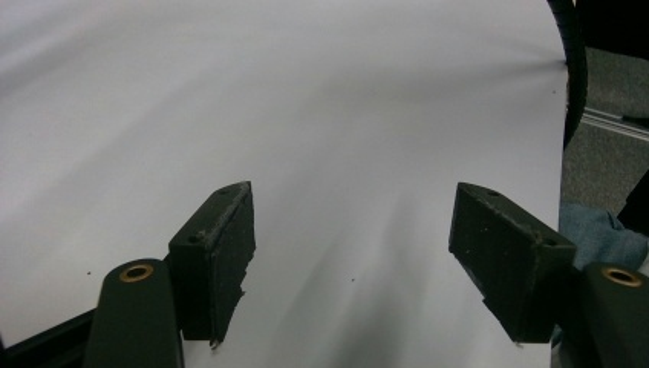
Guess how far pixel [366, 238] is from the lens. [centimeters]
About 14.8 centimeters from the camera.
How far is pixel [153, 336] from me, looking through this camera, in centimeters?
Maybe 5.0 centimeters.
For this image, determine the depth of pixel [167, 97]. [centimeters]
About 20.3 centimeters.
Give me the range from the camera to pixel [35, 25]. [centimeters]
About 25.0 centimeters from the camera.
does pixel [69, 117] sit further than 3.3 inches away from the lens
yes
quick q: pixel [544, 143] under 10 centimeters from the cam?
no
